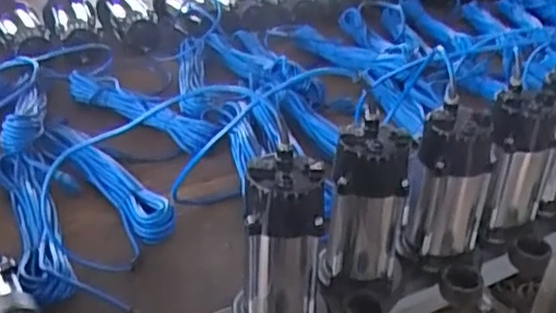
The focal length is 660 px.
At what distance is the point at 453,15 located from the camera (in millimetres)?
1854

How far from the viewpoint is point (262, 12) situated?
5.178 ft

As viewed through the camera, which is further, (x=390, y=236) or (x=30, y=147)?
(x=30, y=147)

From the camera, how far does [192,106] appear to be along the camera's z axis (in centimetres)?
119.0

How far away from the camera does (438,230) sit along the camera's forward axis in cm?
88.8

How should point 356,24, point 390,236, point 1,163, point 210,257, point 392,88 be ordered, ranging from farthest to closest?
1. point 356,24
2. point 392,88
3. point 1,163
4. point 210,257
5. point 390,236

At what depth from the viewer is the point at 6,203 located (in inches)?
40.51

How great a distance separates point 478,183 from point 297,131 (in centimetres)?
47.3

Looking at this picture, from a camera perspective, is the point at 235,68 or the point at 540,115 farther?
the point at 235,68

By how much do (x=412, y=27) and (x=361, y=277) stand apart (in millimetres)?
793

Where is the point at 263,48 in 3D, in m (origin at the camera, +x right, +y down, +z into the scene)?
(-0.032, -0.243, 1.486)

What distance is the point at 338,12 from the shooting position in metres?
1.596

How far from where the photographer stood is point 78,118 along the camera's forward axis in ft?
4.146

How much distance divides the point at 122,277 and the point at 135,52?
68.0 centimetres

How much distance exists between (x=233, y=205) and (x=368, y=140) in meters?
0.327

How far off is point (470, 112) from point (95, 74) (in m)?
0.798

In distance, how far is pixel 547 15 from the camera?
1784 mm

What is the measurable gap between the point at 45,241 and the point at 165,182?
0.759ft

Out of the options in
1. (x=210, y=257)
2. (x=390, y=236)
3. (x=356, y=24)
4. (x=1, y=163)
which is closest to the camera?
(x=390, y=236)

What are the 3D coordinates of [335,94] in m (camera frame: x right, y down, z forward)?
(0.115, -0.123, 1.311)

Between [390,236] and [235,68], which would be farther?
[235,68]

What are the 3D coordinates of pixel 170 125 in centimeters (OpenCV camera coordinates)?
(-19.1, -5.5, 118.3)

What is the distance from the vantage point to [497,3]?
172.5cm
